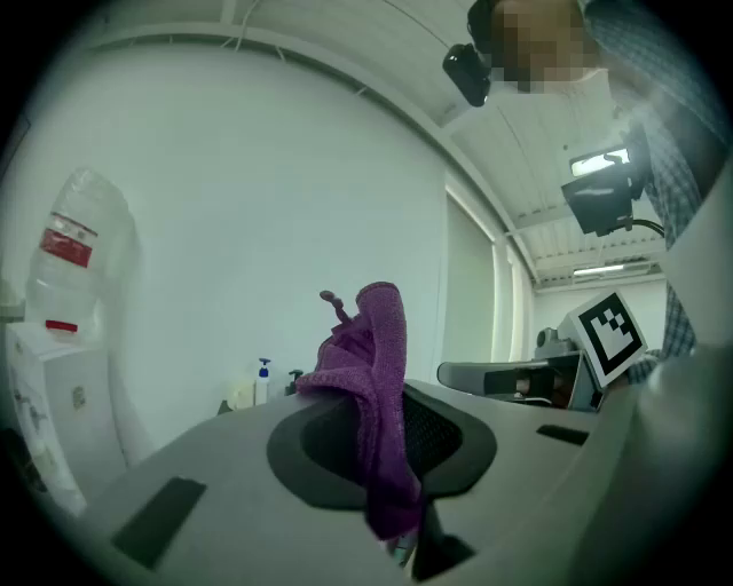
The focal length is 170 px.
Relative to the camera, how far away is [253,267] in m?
0.54

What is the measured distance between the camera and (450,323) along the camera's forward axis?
56.45 inches

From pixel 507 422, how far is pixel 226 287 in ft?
2.29

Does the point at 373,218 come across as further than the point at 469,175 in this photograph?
No

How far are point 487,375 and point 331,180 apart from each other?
905mm

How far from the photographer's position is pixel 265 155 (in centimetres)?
56.3

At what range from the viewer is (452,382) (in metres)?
0.15

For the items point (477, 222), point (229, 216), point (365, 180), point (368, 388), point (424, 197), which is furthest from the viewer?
point (477, 222)

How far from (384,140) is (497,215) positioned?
6.234ft

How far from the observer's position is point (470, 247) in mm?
1771

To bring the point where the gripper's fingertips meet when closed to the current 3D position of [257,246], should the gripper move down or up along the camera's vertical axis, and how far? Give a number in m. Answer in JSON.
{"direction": "up", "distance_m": 0.223}

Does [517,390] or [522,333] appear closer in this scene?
[517,390]

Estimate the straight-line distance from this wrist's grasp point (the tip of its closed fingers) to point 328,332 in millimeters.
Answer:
602

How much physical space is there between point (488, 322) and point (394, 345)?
2425 mm

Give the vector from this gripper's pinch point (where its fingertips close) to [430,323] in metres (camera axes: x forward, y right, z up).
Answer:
(0.907, 0.366, -0.132)

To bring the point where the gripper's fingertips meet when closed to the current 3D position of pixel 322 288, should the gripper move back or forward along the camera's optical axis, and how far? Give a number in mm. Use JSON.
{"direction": "forward", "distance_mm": 569}

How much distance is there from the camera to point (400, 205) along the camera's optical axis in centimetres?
95.7

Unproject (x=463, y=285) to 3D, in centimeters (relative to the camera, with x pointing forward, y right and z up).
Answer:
(160.7, 94.5, 7.6)

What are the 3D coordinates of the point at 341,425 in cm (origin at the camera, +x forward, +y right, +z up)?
(7.4, -1.4, -6.6)

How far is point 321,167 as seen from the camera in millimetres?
705

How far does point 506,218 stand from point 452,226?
1036 mm

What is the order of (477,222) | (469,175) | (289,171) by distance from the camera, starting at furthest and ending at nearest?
(477,222) > (469,175) > (289,171)

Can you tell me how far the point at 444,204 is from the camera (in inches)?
49.01

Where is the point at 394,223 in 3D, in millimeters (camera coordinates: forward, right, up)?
(919, 143, 388)

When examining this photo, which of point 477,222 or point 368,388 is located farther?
point 477,222

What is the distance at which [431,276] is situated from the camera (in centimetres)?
105.3

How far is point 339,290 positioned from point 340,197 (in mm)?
443
